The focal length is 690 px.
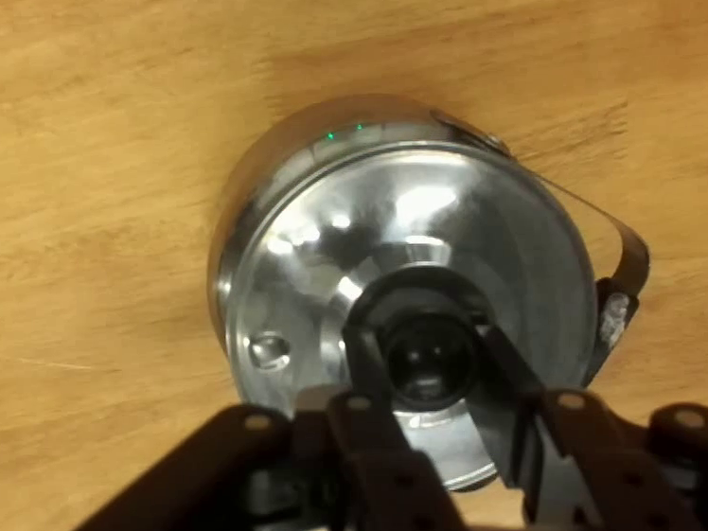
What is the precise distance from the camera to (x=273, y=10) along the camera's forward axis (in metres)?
0.24

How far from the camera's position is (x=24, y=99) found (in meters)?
0.24

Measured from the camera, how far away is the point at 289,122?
0.24 m

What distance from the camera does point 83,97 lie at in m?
0.24

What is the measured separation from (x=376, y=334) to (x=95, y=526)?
0.09 meters

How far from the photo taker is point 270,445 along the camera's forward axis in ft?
0.37

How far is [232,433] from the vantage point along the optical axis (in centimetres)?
11.2

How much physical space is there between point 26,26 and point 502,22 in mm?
164

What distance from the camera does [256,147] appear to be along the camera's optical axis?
24.0 centimetres

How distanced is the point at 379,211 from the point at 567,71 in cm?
13.0

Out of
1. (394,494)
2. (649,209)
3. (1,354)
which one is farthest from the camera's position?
(649,209)

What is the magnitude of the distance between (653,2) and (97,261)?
0.742ft

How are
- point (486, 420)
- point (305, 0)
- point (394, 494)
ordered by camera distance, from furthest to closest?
point (305, 0), point (486, 420), point (394, 494)

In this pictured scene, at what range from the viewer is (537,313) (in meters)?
0.19

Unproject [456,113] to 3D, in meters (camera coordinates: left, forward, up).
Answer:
(-0.038, 0.265, 0.057)

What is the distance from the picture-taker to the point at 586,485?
10.1 centimetres

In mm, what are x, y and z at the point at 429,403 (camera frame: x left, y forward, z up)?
(-18, 163, -33)

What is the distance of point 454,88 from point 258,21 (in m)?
0.07

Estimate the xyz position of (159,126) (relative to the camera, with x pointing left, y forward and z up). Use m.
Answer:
(0.070, 0.249, 0.050)

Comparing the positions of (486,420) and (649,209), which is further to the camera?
(649,209)

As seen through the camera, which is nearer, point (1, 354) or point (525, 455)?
point (525, 455)
